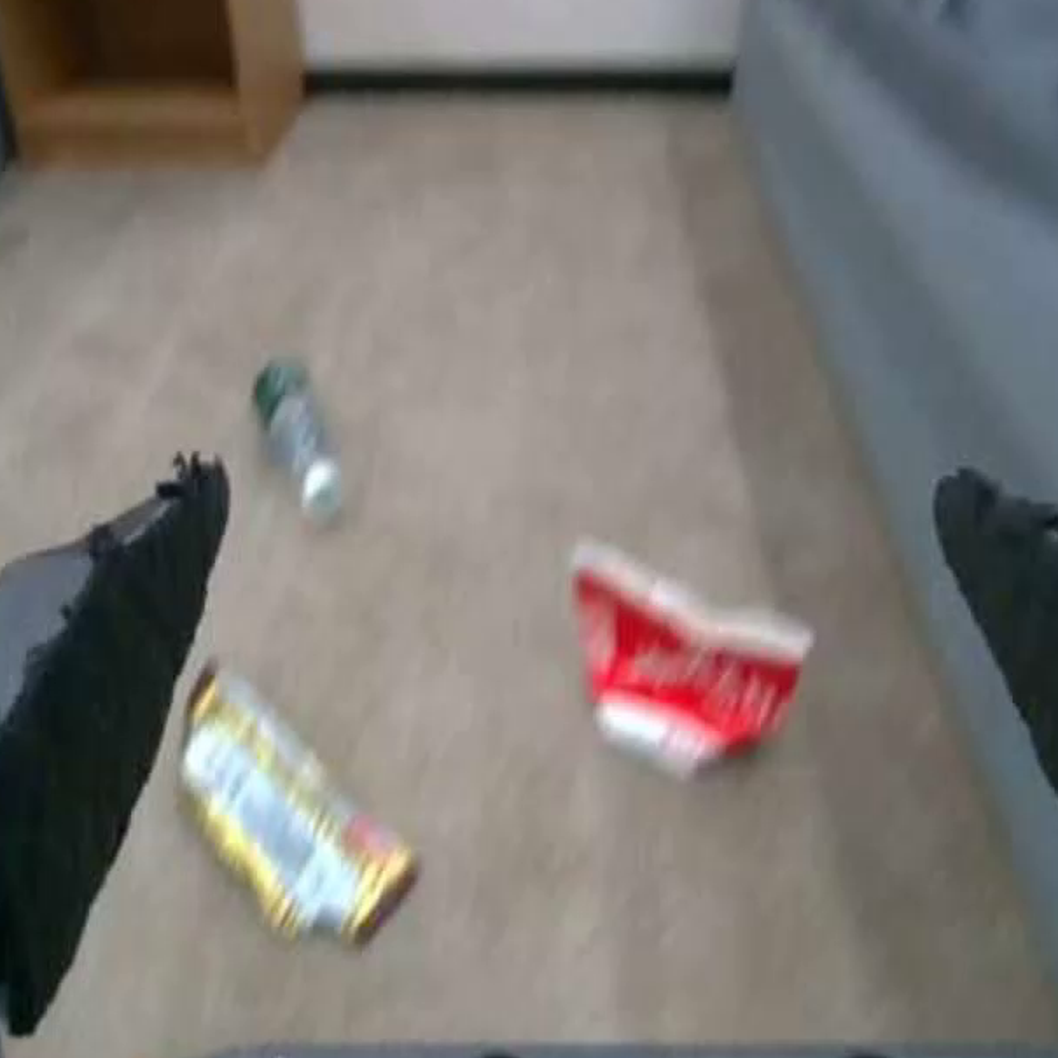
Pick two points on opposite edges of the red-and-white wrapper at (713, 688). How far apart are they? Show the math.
True size ≈ 14.3 cm
Opposite edges: (584, 637), (784, 716)
Size in the image = √((784 − 584)² + (716 − 637)²) = 215 px
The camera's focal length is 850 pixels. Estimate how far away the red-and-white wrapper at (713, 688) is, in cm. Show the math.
Depth = focal length × true size / size in the image = 850 × 14.3 / 215 = 56.5 cm
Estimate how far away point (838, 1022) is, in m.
0.47
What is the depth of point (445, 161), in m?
1.40
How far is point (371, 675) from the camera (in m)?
0.64
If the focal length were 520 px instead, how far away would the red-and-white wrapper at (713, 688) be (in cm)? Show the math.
Depth = focal length × true size / size in the image = 520 × 14.3 / 215 = 34.6 cm
